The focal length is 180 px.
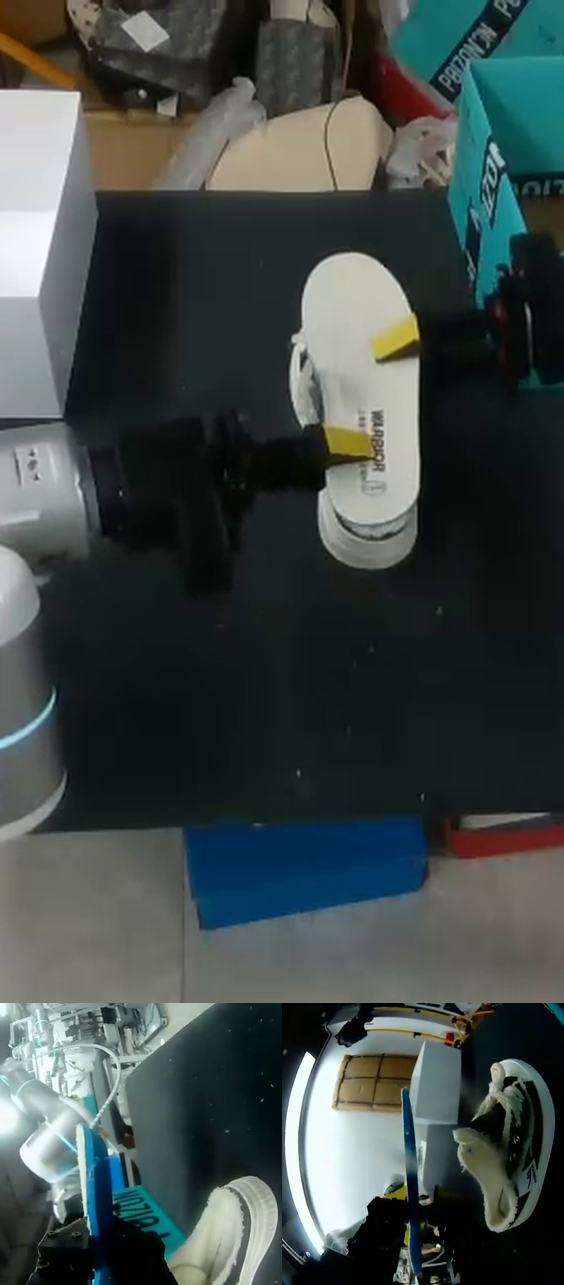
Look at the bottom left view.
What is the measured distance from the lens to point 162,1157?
0.422m

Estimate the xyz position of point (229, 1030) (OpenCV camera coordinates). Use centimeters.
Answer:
(10.0, -11.6, 14.3)

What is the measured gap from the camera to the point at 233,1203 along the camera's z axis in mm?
137

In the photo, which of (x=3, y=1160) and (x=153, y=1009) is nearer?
(x=153, y=1009)

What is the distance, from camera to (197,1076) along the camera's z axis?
0.226 m

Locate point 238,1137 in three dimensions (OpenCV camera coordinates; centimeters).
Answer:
(11.1, -0.8, 18.1)

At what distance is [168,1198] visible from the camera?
429 millimetres

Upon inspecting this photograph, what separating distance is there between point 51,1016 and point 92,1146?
209.8 centimetres

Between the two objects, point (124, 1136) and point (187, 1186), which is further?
point (124, 1136)

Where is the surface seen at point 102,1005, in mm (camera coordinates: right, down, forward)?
(-317, -1527, 1494)

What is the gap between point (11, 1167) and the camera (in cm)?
368.4

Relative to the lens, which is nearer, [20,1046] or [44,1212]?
[20,1046]

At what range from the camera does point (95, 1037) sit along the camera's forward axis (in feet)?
9.839

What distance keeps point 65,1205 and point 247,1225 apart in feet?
0.834

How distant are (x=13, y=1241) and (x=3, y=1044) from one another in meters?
5.371

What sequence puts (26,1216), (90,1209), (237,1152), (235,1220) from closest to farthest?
(90,1209), (235,1220), (237,1152), (26,1216)

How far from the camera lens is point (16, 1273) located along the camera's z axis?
201.8 cm

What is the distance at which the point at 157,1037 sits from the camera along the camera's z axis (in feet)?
5.595

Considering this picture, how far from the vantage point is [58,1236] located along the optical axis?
0.241 ft

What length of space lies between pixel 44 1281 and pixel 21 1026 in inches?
93.32

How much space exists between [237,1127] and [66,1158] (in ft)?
0.989

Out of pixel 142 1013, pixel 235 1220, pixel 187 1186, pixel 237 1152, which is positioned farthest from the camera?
pixel 142 1013

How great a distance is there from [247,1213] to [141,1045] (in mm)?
2354
